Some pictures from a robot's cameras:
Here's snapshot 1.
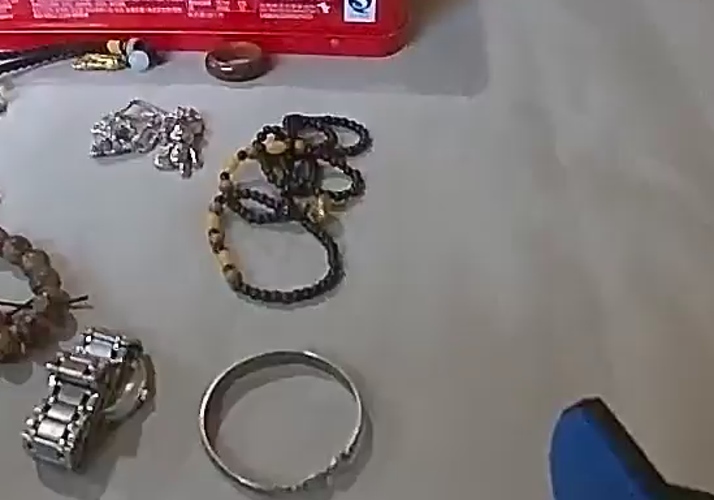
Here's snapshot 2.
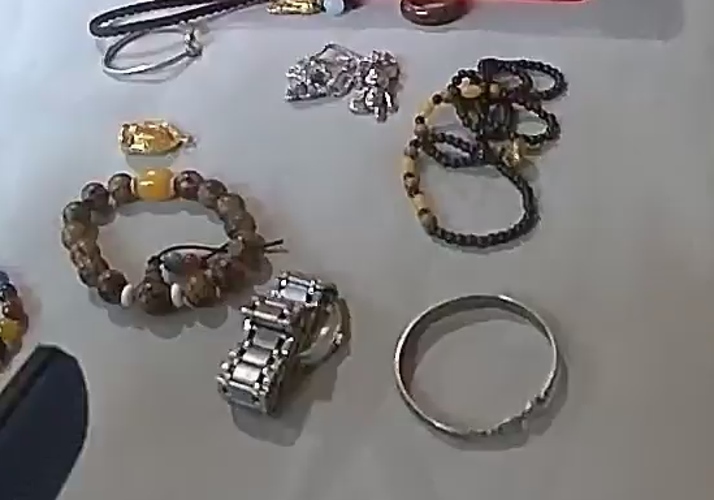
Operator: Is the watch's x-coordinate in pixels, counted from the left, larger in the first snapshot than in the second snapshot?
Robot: no
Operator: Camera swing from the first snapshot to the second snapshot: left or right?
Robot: left
